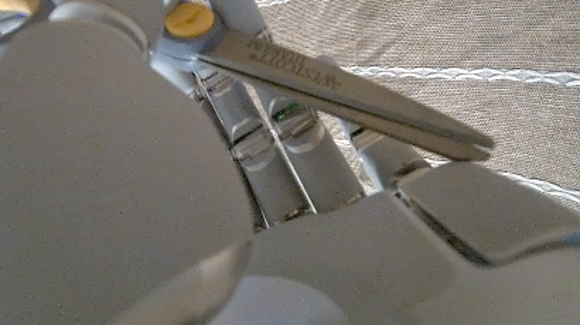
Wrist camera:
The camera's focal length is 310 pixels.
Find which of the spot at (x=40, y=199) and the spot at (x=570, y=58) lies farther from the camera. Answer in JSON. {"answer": "spot at (x=570, y=58)"}
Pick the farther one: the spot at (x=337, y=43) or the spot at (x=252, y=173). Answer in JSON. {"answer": "spot at (x=337, y=43)"}
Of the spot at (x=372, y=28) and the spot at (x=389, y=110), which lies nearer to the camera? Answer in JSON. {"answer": "spot at (x=389, y=110)"}
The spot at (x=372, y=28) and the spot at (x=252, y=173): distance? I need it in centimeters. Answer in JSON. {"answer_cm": 35.6}
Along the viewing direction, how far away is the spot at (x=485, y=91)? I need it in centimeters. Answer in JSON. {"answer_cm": 36.4}
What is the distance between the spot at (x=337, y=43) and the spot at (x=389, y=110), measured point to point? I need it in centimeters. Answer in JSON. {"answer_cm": 38.4}
